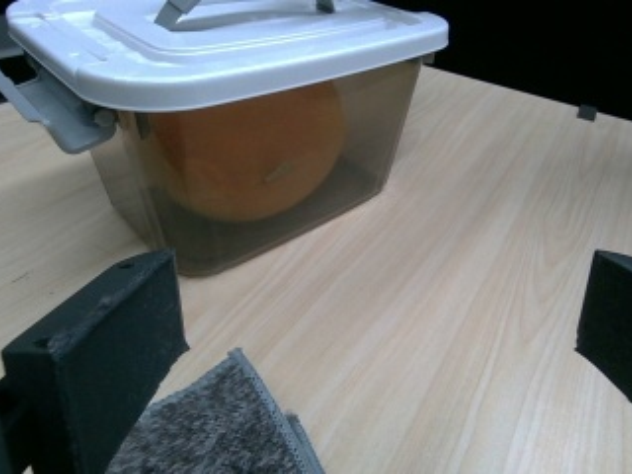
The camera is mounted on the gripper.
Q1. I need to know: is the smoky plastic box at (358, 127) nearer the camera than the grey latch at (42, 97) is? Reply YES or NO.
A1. NO.

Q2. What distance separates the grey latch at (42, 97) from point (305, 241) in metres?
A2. 0.172

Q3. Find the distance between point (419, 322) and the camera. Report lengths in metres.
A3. 0.253

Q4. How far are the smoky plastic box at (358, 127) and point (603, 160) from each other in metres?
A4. 0.306

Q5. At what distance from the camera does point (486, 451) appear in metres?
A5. 0.195

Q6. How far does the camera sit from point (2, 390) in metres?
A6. 0.058

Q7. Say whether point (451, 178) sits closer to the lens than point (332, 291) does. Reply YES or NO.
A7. NO.

